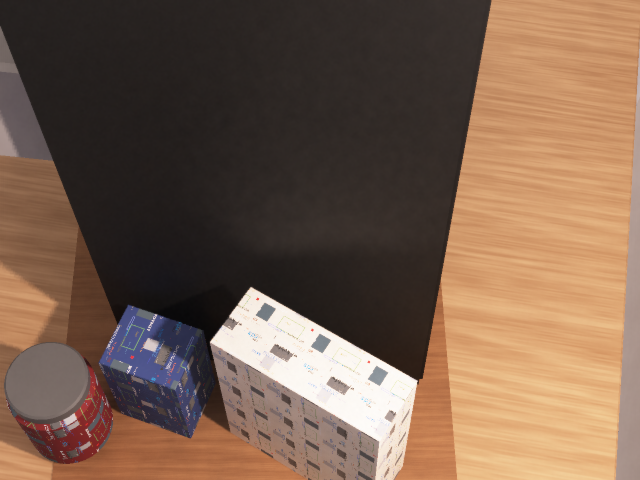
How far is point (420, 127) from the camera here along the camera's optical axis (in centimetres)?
72.3

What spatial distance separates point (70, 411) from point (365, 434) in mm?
278

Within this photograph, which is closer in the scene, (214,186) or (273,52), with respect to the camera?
(273,52)

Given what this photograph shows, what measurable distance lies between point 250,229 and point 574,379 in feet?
1.345

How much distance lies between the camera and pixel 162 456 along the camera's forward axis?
1.062 m

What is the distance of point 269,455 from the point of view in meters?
1.058

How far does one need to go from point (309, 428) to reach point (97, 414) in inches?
8.50

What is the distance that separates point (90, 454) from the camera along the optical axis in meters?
1.051

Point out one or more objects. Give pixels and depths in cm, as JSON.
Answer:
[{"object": "box", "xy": [310, 394], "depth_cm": 86.5}]

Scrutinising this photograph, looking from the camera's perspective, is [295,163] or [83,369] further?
[83,369]

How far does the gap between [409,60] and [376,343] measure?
412 millimetres

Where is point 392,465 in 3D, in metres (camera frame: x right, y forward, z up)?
(0.064, 0.984, -0.200)

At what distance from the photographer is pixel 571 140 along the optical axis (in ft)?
4.071

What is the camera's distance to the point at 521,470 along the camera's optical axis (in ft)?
3.454

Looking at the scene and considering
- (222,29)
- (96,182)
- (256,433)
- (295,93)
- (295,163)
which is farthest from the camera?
(256,433)

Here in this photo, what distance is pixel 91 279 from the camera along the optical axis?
45.58 inches

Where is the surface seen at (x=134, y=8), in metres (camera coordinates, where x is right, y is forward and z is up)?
(-0.110, 0.658, 0.138)

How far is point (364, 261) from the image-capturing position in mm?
891
